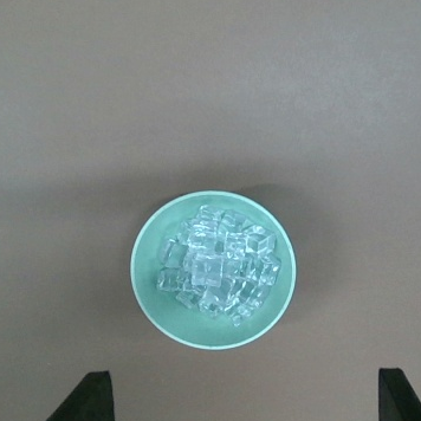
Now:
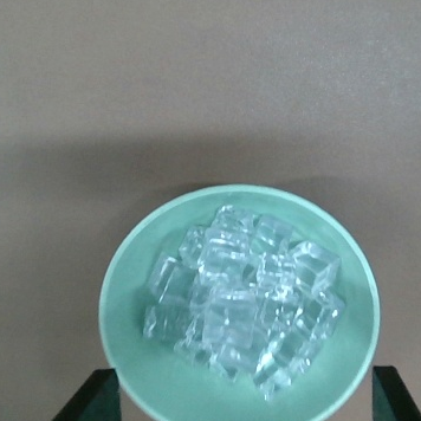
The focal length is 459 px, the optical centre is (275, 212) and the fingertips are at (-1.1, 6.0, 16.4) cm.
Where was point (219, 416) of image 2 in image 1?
[205, 334]
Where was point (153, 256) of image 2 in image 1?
[160, 239]
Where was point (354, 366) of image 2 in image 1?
[284, 298]
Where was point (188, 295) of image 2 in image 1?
[183, 261]
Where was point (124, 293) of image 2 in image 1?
[144, 263]
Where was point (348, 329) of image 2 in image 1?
[283, 278]
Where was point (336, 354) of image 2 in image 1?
[276, 293]
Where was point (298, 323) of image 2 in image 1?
[252, 276]
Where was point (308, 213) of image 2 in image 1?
[253, 208]
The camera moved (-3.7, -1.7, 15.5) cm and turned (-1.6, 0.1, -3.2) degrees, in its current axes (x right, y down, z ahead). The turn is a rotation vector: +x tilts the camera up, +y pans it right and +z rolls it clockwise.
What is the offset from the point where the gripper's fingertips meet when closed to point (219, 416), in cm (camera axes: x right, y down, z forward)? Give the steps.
Match in image 1: (205, 334)
Lens distortion: small
With the camera's turn undone = (205, 334) rotated by (1.6, -0.1, 3.2) degrees = (198, 316)
Parallax in y = 316 - 416 = -100 px
Pixels from centre = 316 - 212 = 104 px
Depth = (focal length · move down - pixels from centre · move ahead) / parallax = (459 · (-1.7) - 104 · 15.5) / (-100) = (-780.3 - 1612) / (-100) = -2392.3 / (-100) = 23.9 cm
Right of the camera = (x - centre x) · depth / focal length = (219 - 275) · 23.9 / 459 = -2.9 cm
Down from the camera = (y - centre y) · depth / focal length = (416 - 212) · 23.9 / 459 = 10.6 cm
Offset = (right, down, depth) - fingertips = (-2.9, 10.6, 23.9) - (-1.1, 6.0, 16.4) = (-1.8, 4.6, 7.5) cm
Is that point where the fingertips would close? no
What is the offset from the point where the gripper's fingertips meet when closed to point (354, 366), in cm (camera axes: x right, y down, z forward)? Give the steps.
Match in image 1: (284, 298)
Lens distortion: small
With the camera's turn undone = (284, 298) rotated by (1.6, -0.1, 3.2) degrees = (279, 285)
Parallax in y = 285 - 366 = -81 px
Pixels from centre = 285 - 212 = 73 px
Depth = (focal length · move down - pixels from centre · move ahead) / parallax = (459 · (-1.7) - 73 · 15.5) / (-81) = (-780.3 - 1131.5) / (-81) = -1911.8 / (-81) = 23.6 cm
Right of the camera = (x - centre x) · depth / focal length = (354 - 275) · 23.6 / 459 = 4.1 cm
Down from the camera = (y - centre y) · depth / focal length = (366 - 212) · 23.6 / 459 = 7.9 cm
Offset = (right, down, depth) - fingertips = (4.1, 7.9, 23.6) - (-1.1, 6.0, 16.4) = (5.2, 1.9, 7.2) cm
Is that point where the fingertips would close? no
